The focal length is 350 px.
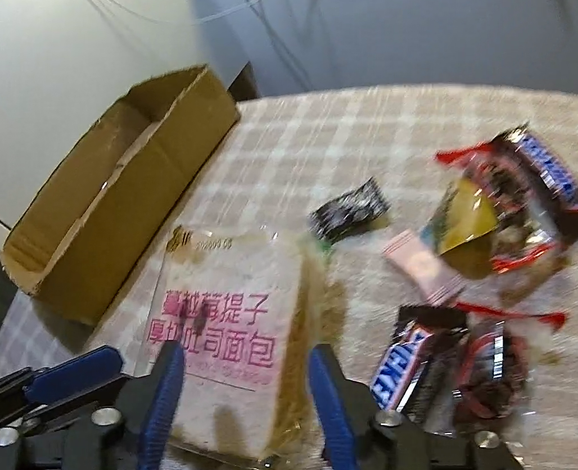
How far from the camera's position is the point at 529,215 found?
0.145 meters

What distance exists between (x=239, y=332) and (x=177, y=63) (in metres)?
0.605

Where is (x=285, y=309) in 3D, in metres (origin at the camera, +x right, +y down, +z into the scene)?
(-0.001, 0.031, 0.141)

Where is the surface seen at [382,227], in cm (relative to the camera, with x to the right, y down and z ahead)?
(5.5, -0.5, 20.0)

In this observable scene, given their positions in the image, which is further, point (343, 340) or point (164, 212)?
point (164, 212)

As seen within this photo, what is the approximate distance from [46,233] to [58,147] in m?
0.155

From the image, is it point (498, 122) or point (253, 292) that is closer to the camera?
point (253, 292)

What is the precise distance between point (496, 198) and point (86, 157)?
0.405 m

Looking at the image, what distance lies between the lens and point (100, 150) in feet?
1.208

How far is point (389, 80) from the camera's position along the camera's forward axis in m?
0.681

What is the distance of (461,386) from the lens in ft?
0.368

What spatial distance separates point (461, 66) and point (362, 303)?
63.5cm

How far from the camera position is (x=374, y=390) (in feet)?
0.421

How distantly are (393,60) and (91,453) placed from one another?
2.496ft

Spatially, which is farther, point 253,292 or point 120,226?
point 120,226

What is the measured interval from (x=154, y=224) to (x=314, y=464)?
218 millimetres

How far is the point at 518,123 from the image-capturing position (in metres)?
0.203

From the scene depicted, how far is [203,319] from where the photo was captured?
0.152 m

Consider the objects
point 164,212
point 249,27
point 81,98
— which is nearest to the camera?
point 164,212

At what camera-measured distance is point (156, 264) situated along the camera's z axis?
0.836ft

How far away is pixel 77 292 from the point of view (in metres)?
0.218

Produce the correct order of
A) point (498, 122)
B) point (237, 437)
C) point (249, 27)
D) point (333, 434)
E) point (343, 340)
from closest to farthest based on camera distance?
1. point (333, 434)
2. point (237, 437)
3. point (343, 340)
4. point (498, 122)
5. point (249, 27)

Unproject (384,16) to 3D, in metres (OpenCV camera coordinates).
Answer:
(0.199, -0.425, 0.560)
